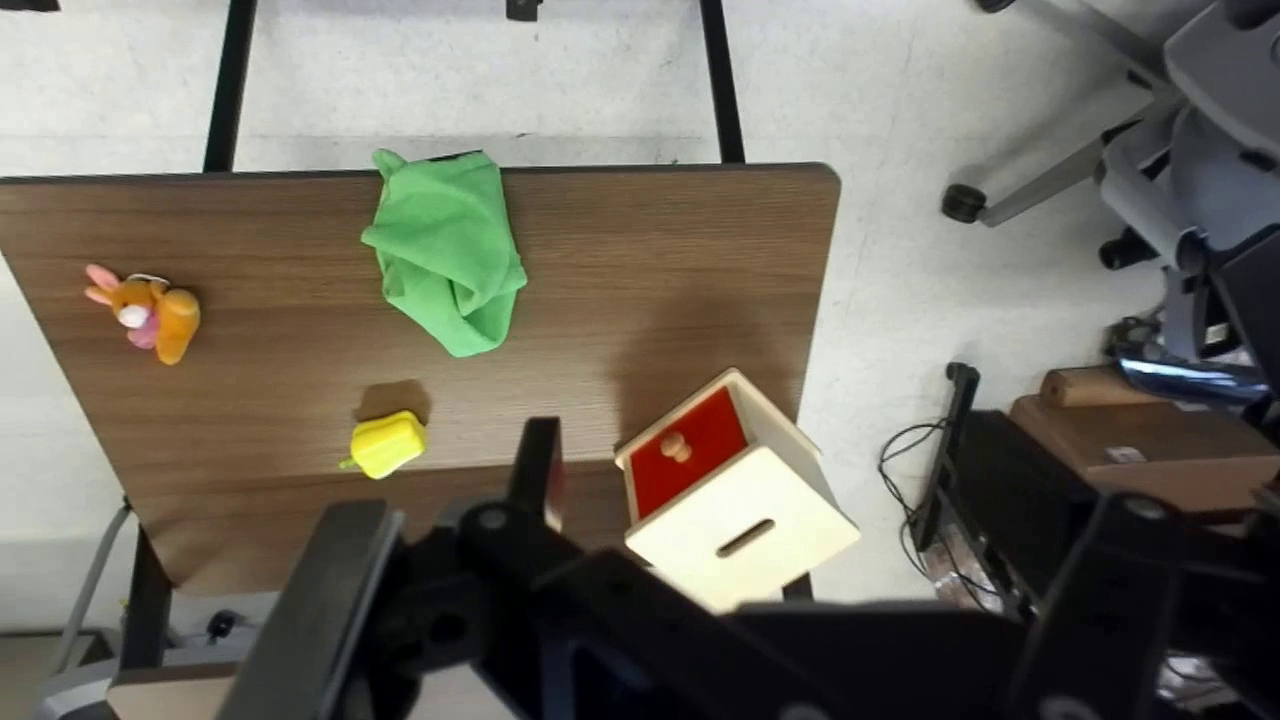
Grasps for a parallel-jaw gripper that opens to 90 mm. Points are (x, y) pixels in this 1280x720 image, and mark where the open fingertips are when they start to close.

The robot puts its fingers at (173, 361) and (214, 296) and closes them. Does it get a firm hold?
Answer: No

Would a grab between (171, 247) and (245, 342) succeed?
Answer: No

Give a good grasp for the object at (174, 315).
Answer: [[108, 283], [204, 330]]

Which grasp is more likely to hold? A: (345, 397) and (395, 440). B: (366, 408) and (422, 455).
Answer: B

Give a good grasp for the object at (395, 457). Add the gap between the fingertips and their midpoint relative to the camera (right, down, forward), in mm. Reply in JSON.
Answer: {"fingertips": [[370, 406], [414, 463]], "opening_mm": 74, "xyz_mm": [-220, 66, 656]}

